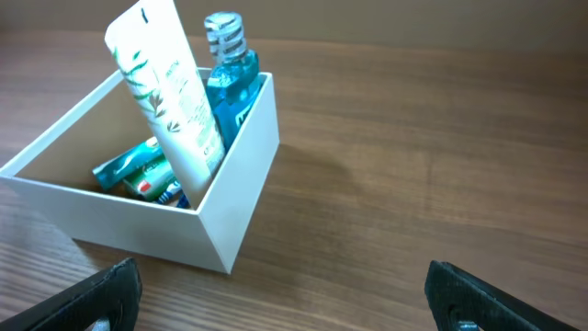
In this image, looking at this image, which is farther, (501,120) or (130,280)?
(501,120)

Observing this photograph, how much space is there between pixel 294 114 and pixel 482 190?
0.256 metres

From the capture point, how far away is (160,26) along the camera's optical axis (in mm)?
179

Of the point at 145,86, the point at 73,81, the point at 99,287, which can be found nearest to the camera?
the point at 99,287

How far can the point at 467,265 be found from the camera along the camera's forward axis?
0.272m

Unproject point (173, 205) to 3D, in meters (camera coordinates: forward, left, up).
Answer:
(0.329, 0.131, -0.046)

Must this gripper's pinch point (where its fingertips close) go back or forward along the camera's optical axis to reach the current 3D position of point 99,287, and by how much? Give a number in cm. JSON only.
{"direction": "back", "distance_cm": 2.1}

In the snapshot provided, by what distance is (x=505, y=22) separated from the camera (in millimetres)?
498

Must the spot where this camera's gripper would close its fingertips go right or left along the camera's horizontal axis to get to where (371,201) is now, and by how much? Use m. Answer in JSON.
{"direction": "right", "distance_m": 0.088}

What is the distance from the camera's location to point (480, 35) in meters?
0.519

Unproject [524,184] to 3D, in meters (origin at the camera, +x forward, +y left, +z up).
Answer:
(0.332, -0.262, -0.023)

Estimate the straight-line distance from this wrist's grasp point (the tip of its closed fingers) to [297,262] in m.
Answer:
0.196

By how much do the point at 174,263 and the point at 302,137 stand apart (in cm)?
21.8

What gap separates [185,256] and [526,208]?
1.140 feet

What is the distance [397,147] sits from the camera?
38.1cm

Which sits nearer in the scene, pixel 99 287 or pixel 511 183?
pixel 99 287

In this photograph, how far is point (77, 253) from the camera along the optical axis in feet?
0.981

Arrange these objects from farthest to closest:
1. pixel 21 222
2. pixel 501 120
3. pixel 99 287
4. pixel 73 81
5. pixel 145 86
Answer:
pixel 73 81, pixel 501 120, pixel 21 222, pixel 145 86, pixel 99 287

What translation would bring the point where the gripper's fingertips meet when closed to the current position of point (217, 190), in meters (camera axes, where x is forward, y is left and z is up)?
(0.131, 0.056, 0.015)

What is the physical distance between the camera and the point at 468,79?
480 mm

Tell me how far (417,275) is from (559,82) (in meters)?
0.429

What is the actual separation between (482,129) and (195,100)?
0.374m

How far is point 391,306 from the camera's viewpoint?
0.251 meters

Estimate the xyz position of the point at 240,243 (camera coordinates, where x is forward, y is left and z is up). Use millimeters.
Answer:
(296, 51, -78)

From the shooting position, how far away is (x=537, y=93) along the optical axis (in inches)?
17.58

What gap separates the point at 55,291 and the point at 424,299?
334mm
